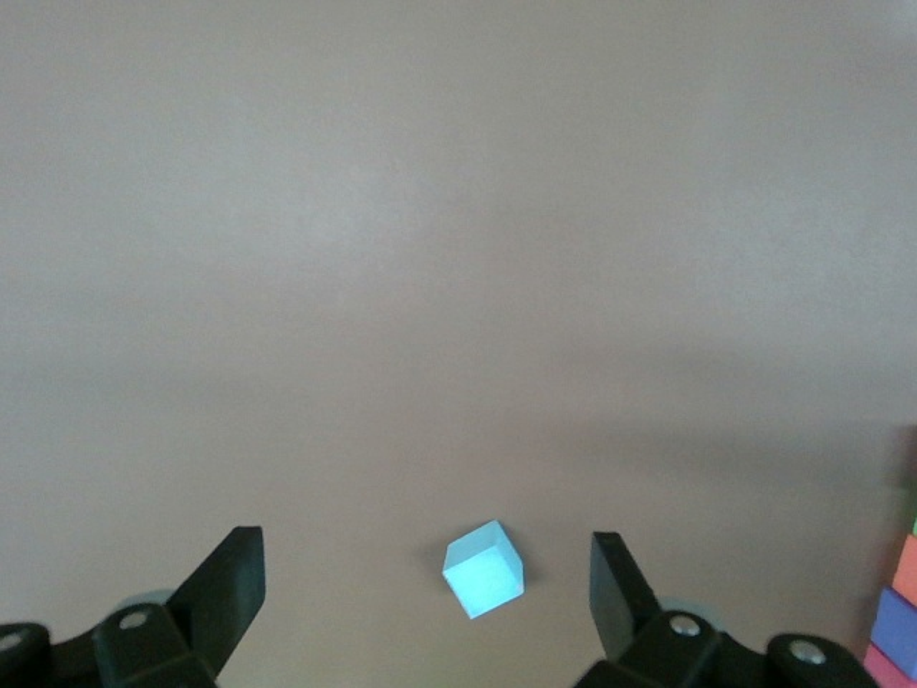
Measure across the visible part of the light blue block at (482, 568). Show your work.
Physical size ≈ 7.6 cm
Endpoints: (465, 536), (502, 604)
Size in the image = √((502 - 465)² + (604 - 536)²) = 77 px
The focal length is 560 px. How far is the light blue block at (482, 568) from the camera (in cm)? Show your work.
Depth = focal length · physical size / size in the image = 560 · 7.6 / 77 = 55.3 cm
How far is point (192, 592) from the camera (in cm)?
11.6
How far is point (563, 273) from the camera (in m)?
0.563
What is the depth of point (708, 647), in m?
0.099
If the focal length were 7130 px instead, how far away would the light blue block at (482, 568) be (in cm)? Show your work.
Depth = focal length · physical size / size in the image = 7130 · 7.6 / 77 = 703.7 cm
